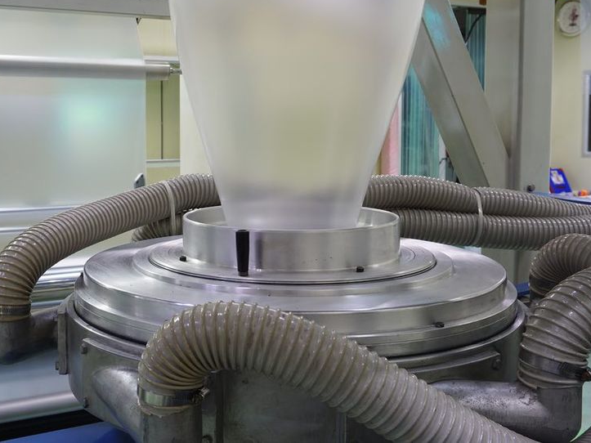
> What is the depth value of the metal base housing at (298, 280)? (in feet)
5.4
> Compute the depth of the corrugated gray hose at (60, 245) in camera coordinates. (in feet)
6.3
> Check whether the distance from the camera to pixel (58, 145) exceeds 20 feet.
No
> Between pixel (448, 50) and the hose clamp at (172, 398), which is at greater depth?
pixel (448, 50)
> How far is the corrugated gray hose at (60, 245) away from the hose clamp at (172, 398)? (in feet)
1.7
> Depth to pixel (249, 252), please. (in feet)
5.6
> Checking: how far is pixel (221, 18) from my camera right now? (in feet)
5.6
